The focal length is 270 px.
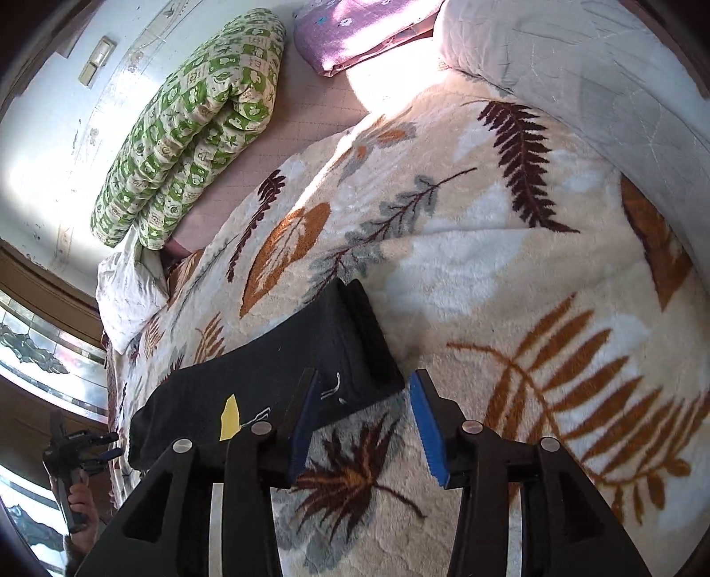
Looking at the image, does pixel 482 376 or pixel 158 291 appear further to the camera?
pixel 158 291

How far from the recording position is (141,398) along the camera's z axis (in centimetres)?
42.6

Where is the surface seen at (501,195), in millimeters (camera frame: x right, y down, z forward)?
(107, -83, 177)

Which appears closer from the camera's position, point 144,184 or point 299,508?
point 299,508

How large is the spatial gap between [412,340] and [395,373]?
0.024m

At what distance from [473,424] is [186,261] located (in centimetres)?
66.1

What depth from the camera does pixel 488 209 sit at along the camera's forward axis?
0.590ft

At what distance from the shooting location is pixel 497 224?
171 millimetres

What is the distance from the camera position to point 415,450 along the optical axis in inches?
5.57

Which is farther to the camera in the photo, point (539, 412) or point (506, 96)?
point (506, 96)

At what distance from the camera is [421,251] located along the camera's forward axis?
0.643 ft

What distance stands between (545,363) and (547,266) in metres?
0.060

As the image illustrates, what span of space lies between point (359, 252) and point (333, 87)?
0.324 m

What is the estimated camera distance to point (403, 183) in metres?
0.241

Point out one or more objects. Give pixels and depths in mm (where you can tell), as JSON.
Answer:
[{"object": "rolled green-patterned quilt", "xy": [191, 119], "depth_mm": 252}, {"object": "purple pillow", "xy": [355, 31]}, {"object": "blanket", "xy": [488, 266], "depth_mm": 162}, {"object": "pants", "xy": [266, 377], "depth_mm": 218}, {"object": "white quilt", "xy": [577, 75]}]

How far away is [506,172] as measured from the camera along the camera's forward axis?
182mm

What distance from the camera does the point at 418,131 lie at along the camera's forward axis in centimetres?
27.0

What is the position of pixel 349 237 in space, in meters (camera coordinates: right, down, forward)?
(-0.012, -0.064, 0.253)
